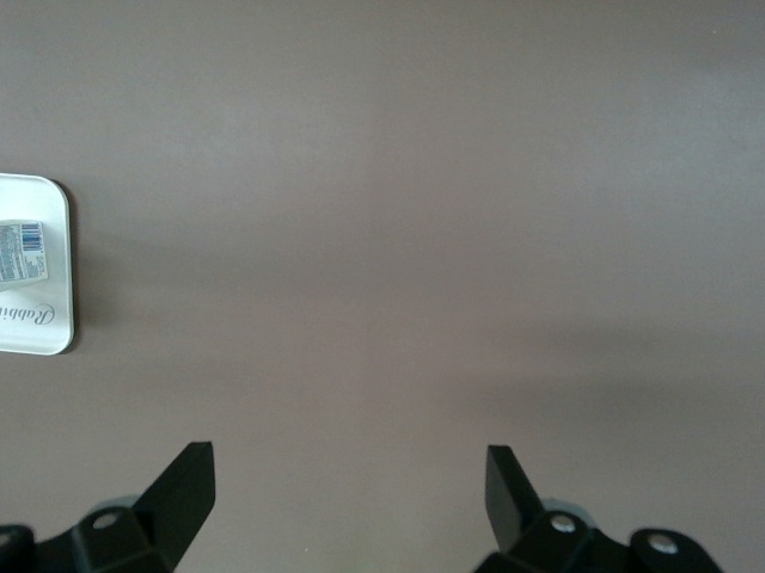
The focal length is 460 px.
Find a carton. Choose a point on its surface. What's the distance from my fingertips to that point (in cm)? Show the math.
Where the fingertips would meet: at (355, 456), depth ≈ 16.4 cm
Carton: at (22, 251), depth ≈ 53.6 cm
Forward = object depth − fingertip depth = 53.6 − 16.4 = 37.2 cm
Right of the fingertips ≈ -41.5 cm
Down from the fingertips ≈ -10.3 cm
Total distance = √(forward² + right² + down²) = √(37.2² + (-41.5)² + (-10.3)²) = 56.7 cm
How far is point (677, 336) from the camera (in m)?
0.543
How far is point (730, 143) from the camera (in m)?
0.504
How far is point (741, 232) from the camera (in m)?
0.519
